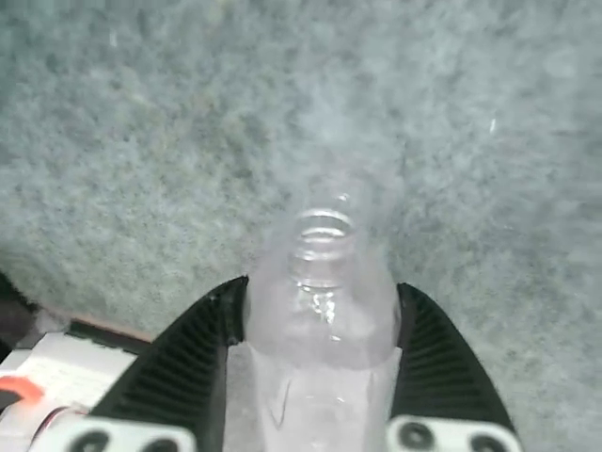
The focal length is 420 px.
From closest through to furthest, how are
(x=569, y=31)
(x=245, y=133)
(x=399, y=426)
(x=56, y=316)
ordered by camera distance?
(x=399, y=426), (x=569, y=31), (x=245, y=133), (x=56, y=316)

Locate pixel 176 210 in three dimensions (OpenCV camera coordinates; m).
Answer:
(-0.047, -0.006, 0.148)

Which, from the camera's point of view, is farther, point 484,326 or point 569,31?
point 484,326

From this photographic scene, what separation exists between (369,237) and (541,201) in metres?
0.051

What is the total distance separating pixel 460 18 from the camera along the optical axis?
0.334 feet

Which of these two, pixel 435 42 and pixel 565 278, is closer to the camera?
pixel 435 42

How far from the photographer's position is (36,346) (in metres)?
0.205

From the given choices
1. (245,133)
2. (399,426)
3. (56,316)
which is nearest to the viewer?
(399,426)

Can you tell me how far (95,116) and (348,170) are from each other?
0.080 metres

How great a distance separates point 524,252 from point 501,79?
5.7cm

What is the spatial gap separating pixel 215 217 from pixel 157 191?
0.84 inches

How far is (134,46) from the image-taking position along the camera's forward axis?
11.8 cm

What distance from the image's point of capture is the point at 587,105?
4.27 inches

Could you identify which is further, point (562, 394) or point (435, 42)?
point (562, 394)

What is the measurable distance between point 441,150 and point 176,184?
0.280 feet

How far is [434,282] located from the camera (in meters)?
0.148

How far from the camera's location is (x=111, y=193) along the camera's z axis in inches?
5.86

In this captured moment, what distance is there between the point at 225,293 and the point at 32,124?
85 millimetres

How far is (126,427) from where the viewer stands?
0.244ft

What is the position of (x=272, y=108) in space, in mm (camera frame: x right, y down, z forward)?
(-11, -34, 122)

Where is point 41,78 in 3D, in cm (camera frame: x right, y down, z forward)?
(-8.1, -4.5, 12.8)

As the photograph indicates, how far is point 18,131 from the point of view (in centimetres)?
14.0

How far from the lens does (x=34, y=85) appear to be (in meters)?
0.130
